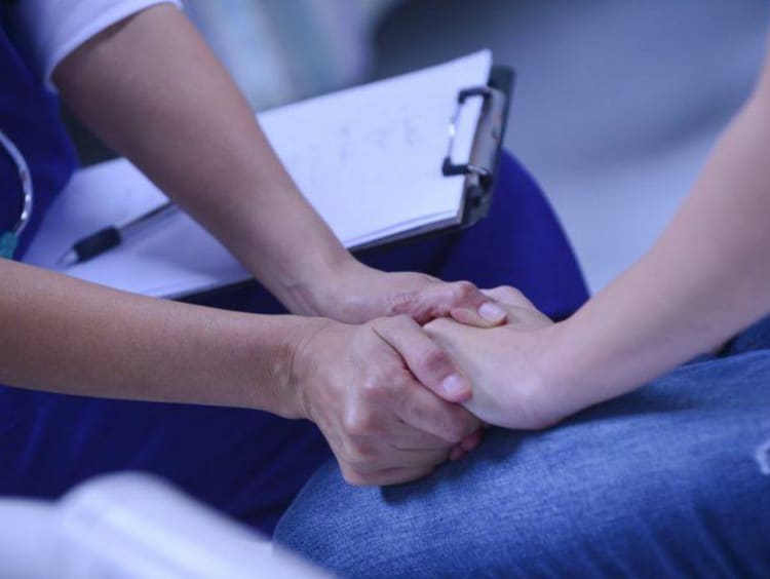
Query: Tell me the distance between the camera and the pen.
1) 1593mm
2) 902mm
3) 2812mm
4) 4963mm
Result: 2) 902mm
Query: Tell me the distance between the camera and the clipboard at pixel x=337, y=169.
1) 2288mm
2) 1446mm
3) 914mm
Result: 3) 914mm
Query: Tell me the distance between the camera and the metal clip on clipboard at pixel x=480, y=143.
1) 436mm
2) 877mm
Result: 2) 877mm
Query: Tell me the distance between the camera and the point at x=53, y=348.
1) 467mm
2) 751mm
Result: 2) 751mm
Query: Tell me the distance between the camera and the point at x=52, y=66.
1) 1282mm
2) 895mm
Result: 2) 895mm
